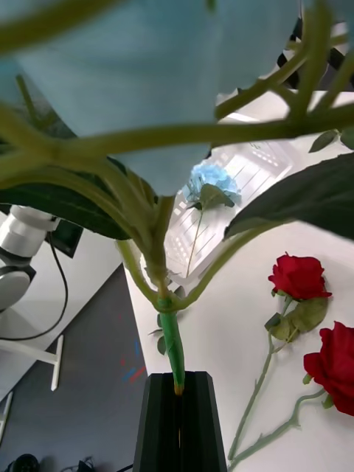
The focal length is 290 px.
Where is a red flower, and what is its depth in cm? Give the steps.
Position in the image: (296, 277)
Opposite edges: (298, 299), (304, 257)
Size in pixels = √((304 − 298)² + (299 − 257)²) = 42 px
Physical size ≈ 6.1 cm
Depth = focal length × physical size ÷ size in pixels = 290 × 6.1 ÷ 42 = 42.1 cm
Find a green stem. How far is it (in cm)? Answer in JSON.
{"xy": [294, 420], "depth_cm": 37.0}
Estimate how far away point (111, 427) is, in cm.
171.7
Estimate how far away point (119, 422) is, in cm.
168.6
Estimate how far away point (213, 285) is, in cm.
61.3
